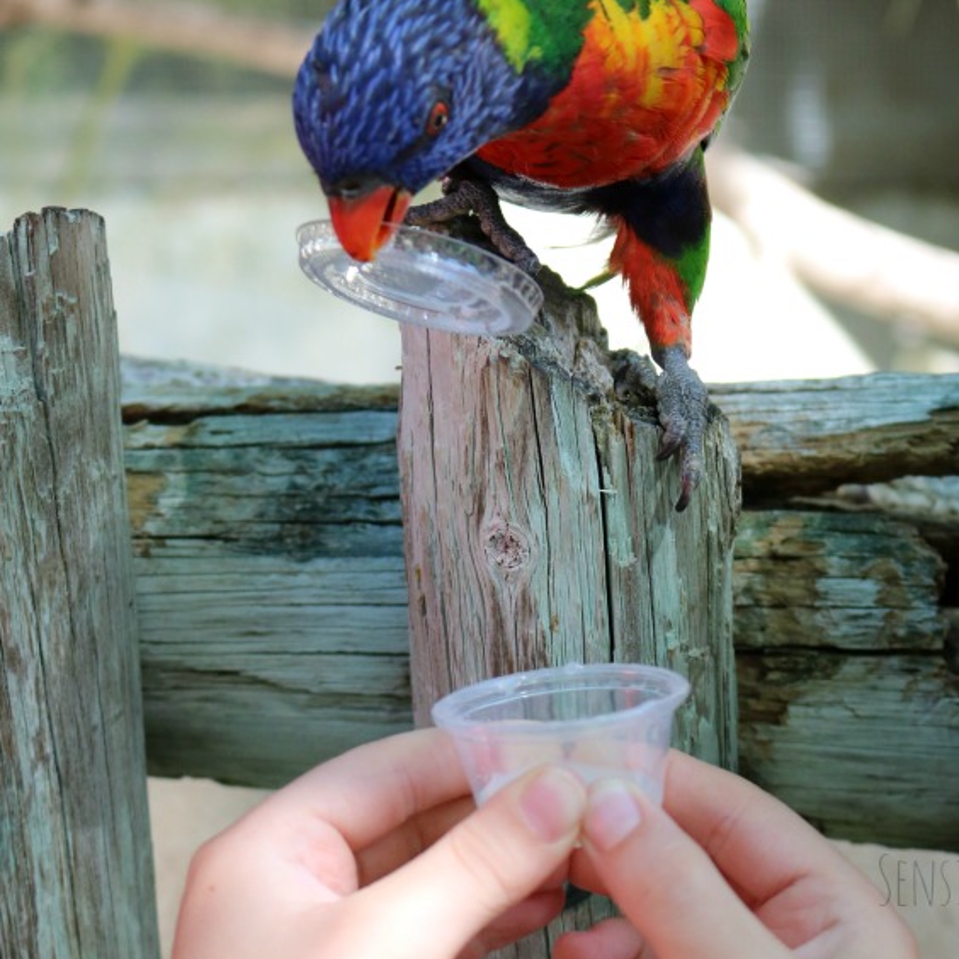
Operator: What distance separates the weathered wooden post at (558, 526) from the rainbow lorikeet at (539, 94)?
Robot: 4.7 inches
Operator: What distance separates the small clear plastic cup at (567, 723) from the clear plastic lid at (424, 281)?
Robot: 5.5 inches
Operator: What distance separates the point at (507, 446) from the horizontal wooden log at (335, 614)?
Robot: 4.4 inches
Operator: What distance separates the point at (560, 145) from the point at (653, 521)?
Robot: 4.8 inches
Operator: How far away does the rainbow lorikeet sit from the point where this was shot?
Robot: 21.0 inches
